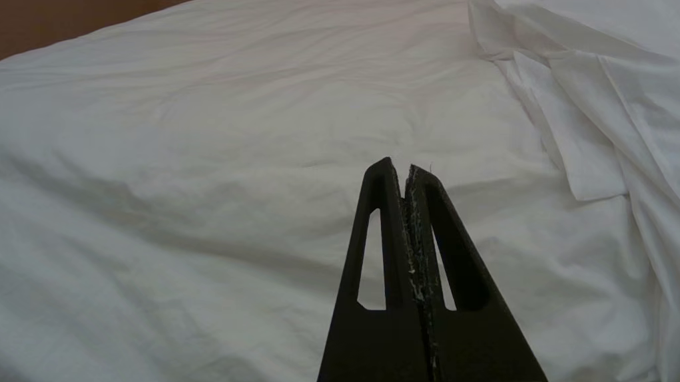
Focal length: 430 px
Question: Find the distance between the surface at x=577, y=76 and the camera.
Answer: Along the camera's viewing axis, the surface at x=577, y=76 is 0.394 metres out.

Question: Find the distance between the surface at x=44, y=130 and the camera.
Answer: Along the camera's viewing axis, the surface at x=44, y=130 is 0.465 metres out.

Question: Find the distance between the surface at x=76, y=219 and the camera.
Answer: Along the camera's viewing axis, the surface at x=76, y=219 is 0.433 metres out.

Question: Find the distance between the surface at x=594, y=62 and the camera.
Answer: Along the camera's viewing axis, the surface at x=594, y=62 is 0.381 metres out.

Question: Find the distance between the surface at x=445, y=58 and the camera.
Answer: Along the camera's viewing axis, the surface at x=445, y=58 is 0.572 metres out.

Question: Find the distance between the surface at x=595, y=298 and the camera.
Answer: Along the camera's viewing axis, the surface at x=595, y=298 is 0.344 metres out.

